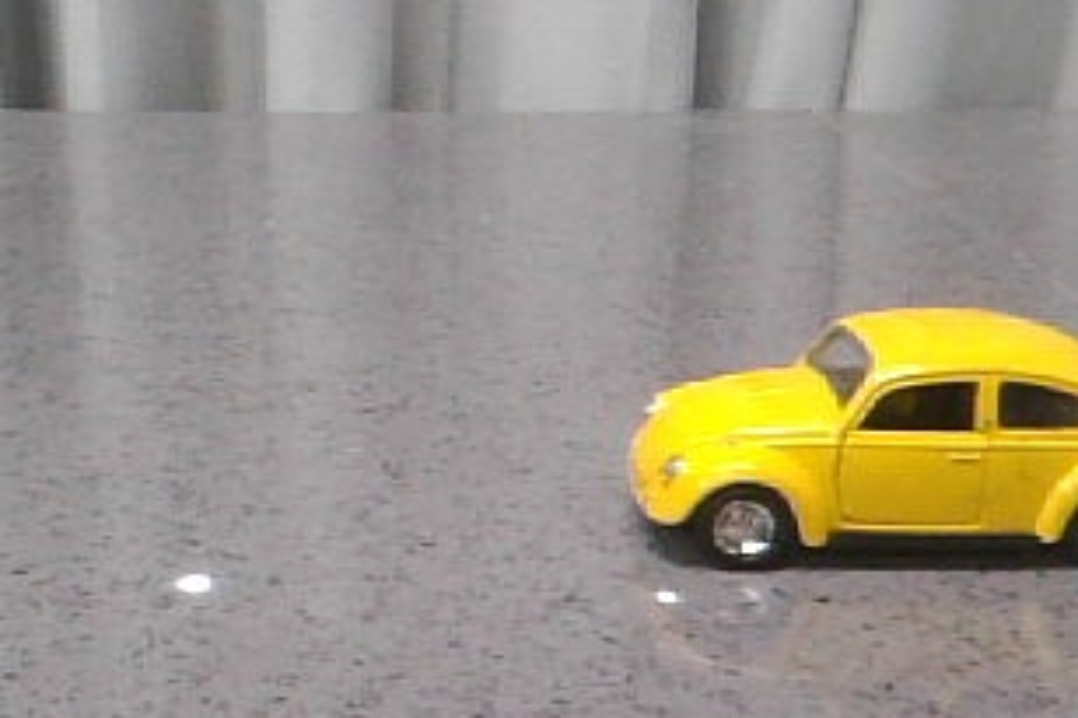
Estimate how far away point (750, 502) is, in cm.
31.2
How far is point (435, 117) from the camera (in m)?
0.832
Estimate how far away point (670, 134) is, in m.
0.754
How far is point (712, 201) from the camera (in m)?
0.803
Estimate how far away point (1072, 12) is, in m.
0.800
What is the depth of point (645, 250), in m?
0.765
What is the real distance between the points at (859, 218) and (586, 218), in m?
0.122
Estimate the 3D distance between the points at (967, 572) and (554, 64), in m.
0.484
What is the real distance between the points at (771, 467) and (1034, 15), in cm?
57.5
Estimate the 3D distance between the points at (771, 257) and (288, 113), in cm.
22.5
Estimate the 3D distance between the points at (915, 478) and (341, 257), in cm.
49.0
